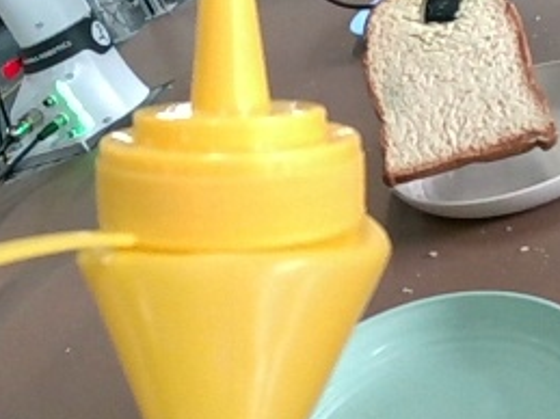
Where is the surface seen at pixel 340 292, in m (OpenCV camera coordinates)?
(0.008, 0.011, 0.114)

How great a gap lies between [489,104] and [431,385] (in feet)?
0.630

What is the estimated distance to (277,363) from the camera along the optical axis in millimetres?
111

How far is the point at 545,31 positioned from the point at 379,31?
304 millimetres

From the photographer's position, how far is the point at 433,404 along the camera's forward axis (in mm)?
429

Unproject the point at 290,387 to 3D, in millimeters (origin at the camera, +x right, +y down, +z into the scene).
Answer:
(2, 24, 113)

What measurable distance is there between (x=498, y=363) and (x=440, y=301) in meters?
0.052

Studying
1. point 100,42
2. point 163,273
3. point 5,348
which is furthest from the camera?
point 100,42

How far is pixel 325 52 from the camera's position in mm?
1059

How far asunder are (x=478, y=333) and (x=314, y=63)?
2.127 ft

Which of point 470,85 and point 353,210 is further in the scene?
point 470,85

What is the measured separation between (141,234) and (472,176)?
0.521 metres

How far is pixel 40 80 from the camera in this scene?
1145 millimetres

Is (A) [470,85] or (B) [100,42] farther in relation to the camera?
(B) [100,42]

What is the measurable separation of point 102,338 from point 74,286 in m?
0.124

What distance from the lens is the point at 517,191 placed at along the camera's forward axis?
1.848 ft

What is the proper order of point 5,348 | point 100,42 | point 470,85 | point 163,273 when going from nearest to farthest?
point 163,273 < point 470,85 < point 5,348 < point 100,42

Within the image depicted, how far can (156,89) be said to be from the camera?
125.8 cm

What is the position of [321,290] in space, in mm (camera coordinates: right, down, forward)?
(6, 11, 112)

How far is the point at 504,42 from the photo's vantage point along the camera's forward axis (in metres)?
0.534

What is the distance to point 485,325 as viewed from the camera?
44.5 cm

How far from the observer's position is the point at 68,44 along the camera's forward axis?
1.132 metres

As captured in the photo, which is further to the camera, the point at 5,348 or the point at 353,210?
the point at 5,348
